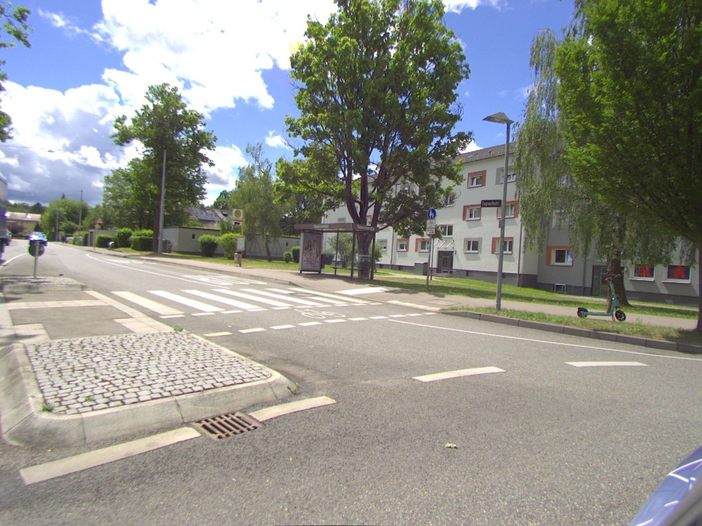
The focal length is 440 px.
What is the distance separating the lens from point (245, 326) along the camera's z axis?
8178mm

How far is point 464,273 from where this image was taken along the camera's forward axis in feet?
127

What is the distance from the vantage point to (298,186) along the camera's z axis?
78.0 feet

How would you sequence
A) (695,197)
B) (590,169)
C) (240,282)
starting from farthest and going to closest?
(240,282), (590,169), (695,197)

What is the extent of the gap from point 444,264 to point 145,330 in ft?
118

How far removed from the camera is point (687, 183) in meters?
8.84

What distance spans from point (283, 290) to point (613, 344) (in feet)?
31.3

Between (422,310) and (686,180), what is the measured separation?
623cm

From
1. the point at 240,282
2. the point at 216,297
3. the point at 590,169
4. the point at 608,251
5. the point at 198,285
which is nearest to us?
the point at 590,169

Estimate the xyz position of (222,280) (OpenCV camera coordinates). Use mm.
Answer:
(-5030, 674, 16841)

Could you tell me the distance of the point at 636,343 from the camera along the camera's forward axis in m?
8.82

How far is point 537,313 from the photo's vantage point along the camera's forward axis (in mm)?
11089

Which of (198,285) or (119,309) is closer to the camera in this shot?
(119,309)

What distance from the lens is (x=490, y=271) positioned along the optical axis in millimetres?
36175

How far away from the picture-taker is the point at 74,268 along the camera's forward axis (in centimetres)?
1842

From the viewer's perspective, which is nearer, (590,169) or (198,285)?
(590,169)

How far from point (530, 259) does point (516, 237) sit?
2235 mm

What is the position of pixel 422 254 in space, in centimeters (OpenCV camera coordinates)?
(700, -81, 4331)

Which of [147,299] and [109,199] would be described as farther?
[109,199]

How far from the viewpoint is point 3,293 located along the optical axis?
10207 mm

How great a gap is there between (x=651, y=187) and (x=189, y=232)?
152 feet

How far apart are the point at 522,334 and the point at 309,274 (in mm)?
13206

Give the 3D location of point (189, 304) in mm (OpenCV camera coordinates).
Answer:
(-3861, 958, 10272)
